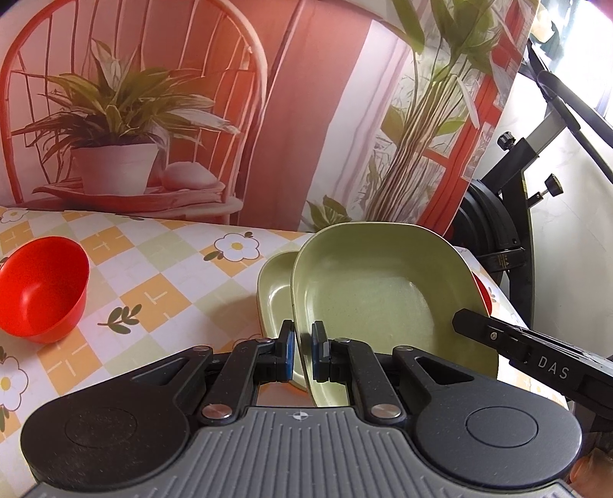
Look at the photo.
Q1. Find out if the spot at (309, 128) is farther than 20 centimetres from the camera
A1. Yes.

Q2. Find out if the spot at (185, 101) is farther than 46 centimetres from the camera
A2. No.

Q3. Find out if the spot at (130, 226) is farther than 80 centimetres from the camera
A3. No.

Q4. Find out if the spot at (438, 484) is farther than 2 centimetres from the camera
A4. Yes.

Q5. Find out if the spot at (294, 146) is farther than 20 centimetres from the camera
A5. Yes.

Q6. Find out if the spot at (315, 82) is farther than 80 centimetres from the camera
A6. No.

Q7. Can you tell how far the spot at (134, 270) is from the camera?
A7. About 28.2 centimetres.

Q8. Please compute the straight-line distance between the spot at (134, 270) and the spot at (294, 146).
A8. About 30.3 centimetres.

